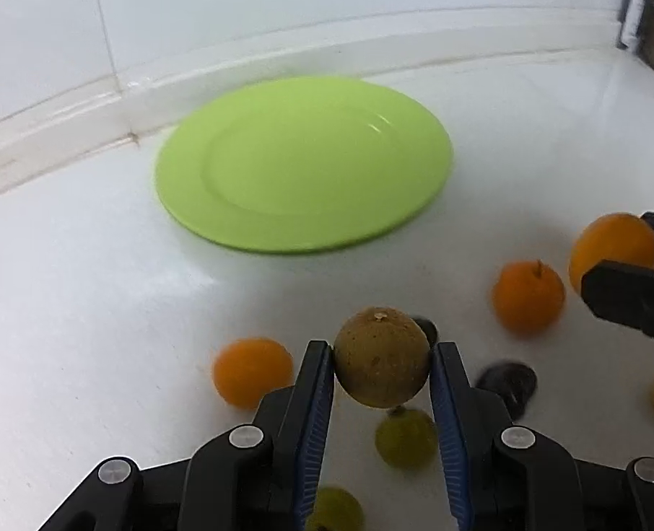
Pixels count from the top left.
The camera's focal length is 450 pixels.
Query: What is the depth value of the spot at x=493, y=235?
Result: 27 centimetres
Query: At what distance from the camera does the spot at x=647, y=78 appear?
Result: 47 centimetres
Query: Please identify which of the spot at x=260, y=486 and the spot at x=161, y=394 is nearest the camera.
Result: the spot at x=260, y=486
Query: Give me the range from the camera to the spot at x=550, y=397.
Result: 20 centimetres
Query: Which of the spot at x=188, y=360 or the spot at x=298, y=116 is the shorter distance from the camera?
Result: the spot at x=188, y=360
